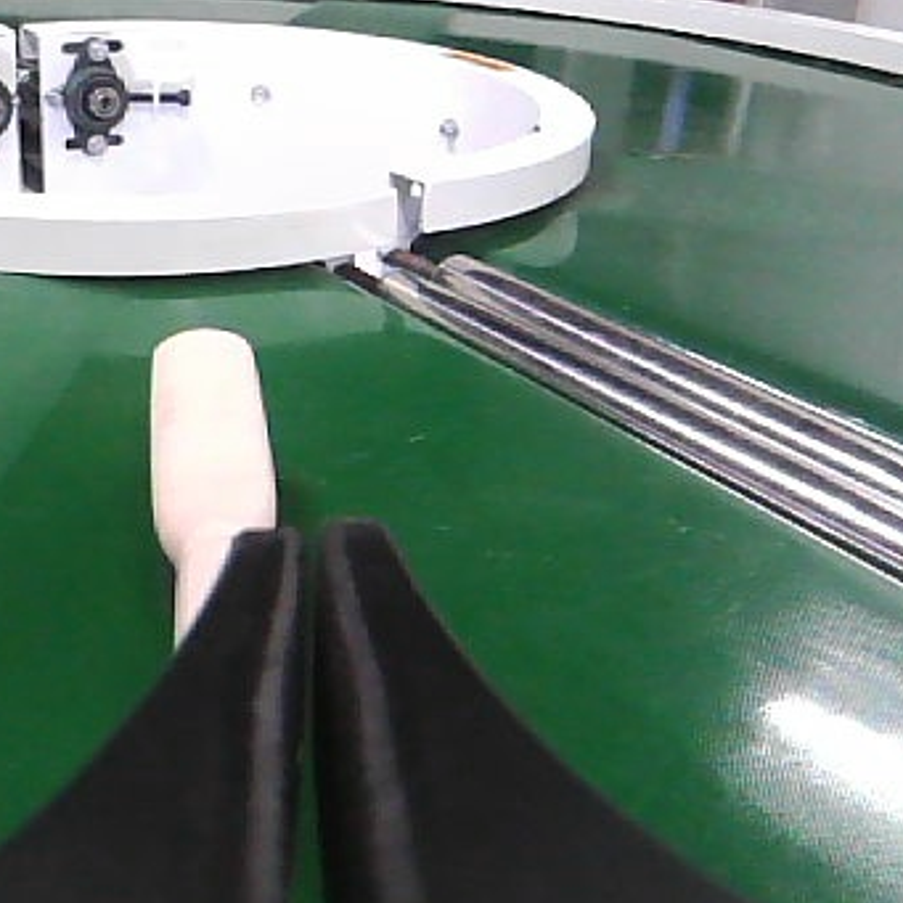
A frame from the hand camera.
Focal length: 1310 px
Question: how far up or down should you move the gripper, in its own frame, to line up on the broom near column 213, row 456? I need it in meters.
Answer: Down by 0.122 m

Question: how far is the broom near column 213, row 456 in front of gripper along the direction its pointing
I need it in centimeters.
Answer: 26.0 cm

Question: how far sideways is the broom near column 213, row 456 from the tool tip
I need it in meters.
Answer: Left by 0.026 m

